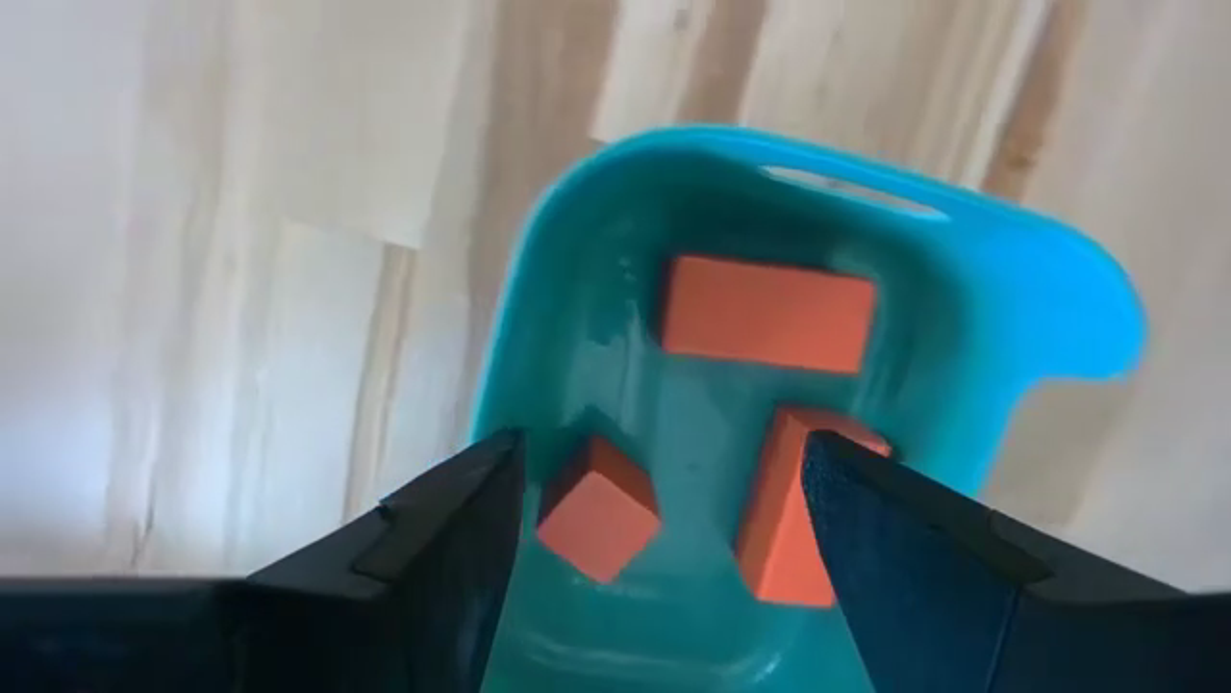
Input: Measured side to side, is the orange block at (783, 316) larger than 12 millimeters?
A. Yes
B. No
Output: A
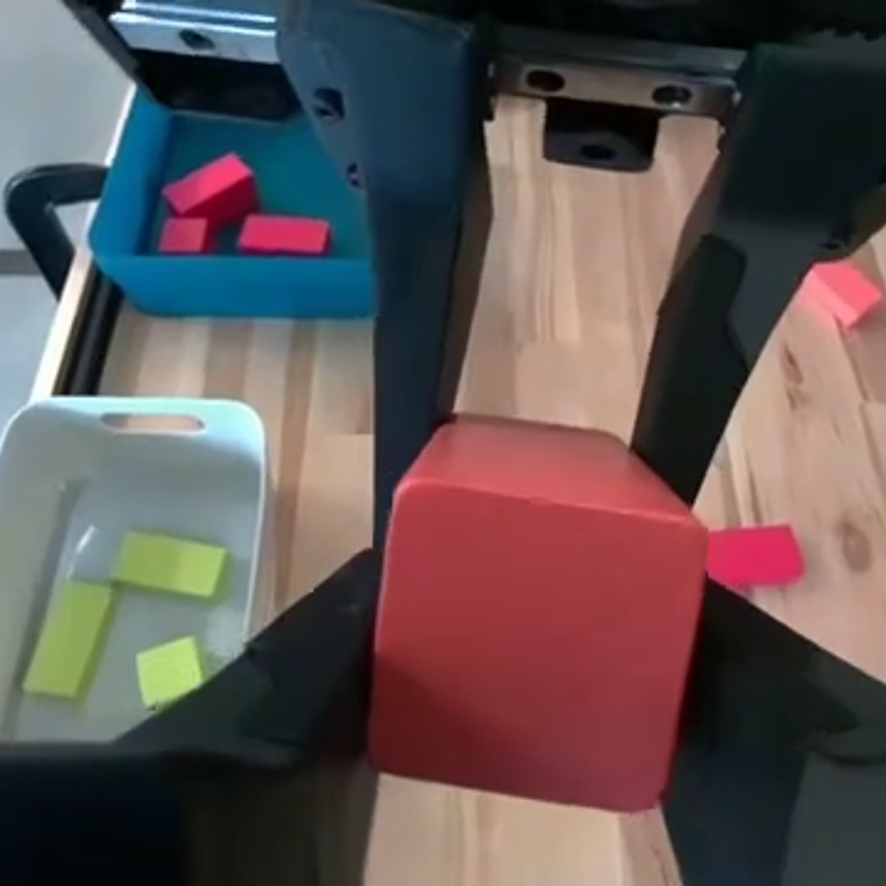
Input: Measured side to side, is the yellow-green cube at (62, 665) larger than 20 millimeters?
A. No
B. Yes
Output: B
